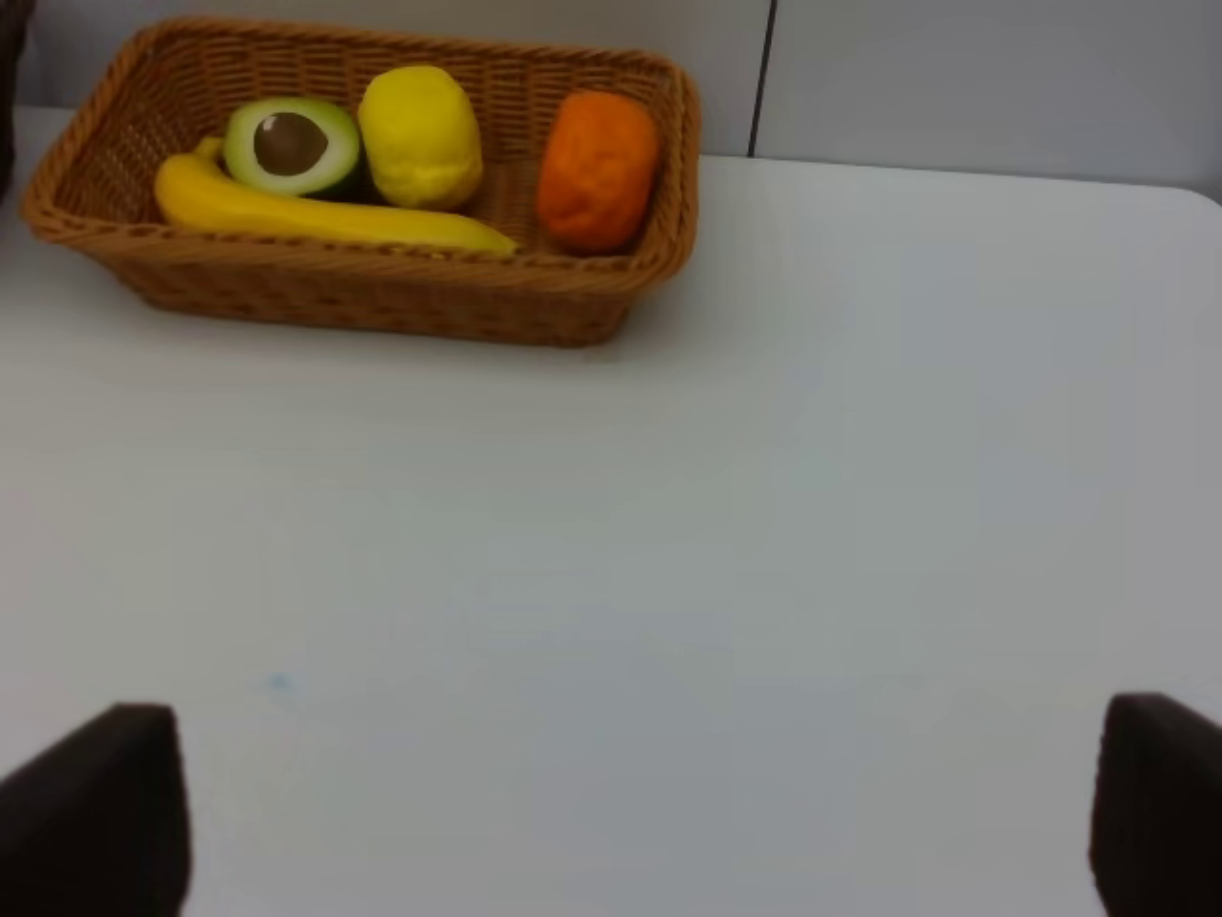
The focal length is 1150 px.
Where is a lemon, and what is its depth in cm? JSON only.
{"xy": [417, 115], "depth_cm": 55.2}
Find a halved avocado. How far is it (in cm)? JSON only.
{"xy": [294, 148], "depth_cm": 55.9}
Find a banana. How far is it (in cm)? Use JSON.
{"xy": [197, 199], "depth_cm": 54.3}
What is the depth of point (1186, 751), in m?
0.102
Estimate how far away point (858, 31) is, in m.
0.622
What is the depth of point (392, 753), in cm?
40.9
